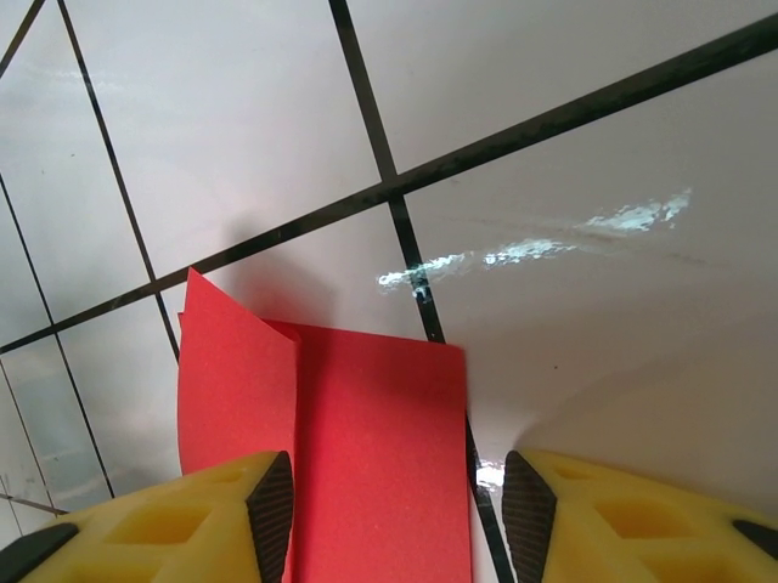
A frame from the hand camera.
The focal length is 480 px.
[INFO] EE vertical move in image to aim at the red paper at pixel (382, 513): down
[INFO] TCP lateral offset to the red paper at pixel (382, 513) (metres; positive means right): -0.004
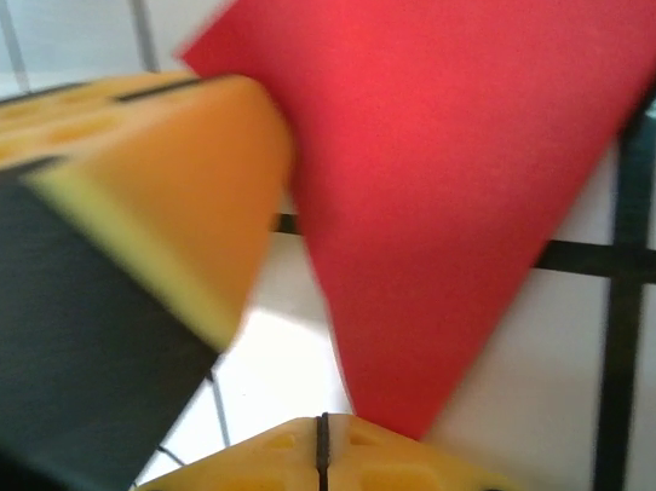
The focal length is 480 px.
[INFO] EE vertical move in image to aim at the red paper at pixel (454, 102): up
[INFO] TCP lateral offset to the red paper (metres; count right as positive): 0.015
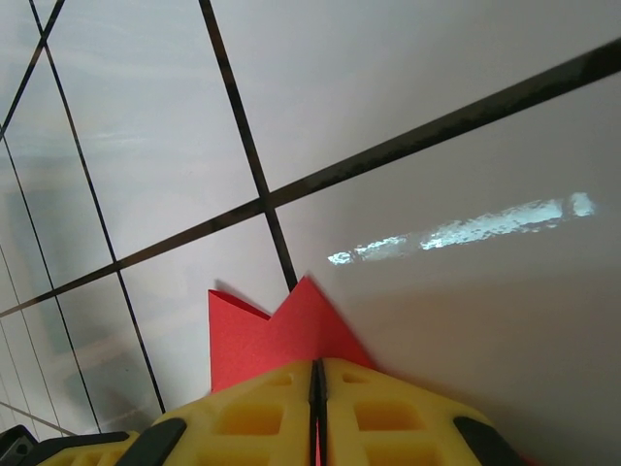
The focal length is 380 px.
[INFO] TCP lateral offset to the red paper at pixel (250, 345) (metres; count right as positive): -0.019
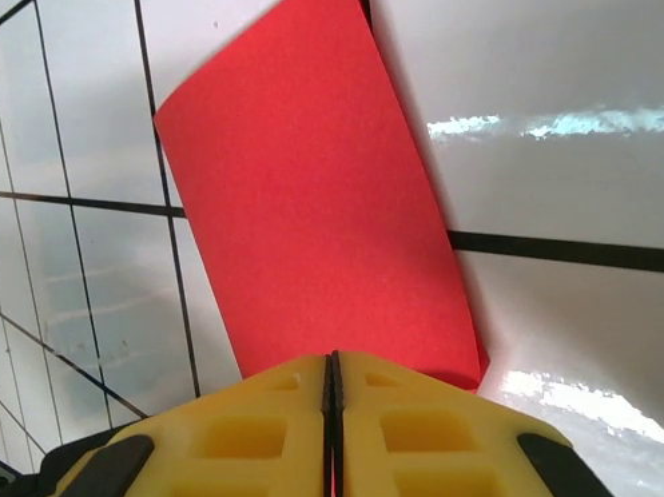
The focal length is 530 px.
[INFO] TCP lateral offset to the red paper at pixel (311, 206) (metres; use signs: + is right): -0.005
